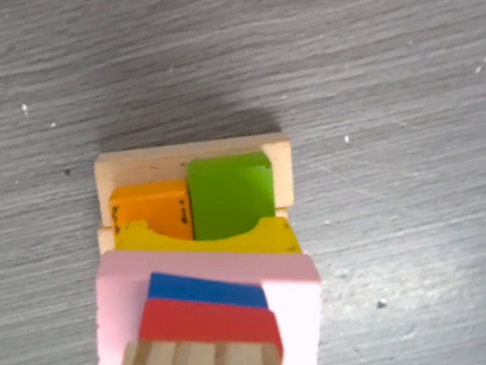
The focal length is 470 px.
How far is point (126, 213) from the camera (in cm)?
16.6
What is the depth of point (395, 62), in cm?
18.2
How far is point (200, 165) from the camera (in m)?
0.169
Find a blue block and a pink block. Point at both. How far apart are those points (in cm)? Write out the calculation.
Blue block: at (170, 287), depth ≈ 11.6 cm
Pink block: at (286, 275), depth ≈ 12.4 cm
Offset across the image ≈ 3.1 cm
Depth offset = 12.4 − 11.6 = 0.8 cm
Distance = √(offset across the image² + depth offset²) = √(3.1² + 0.8²) = 3.2 cm
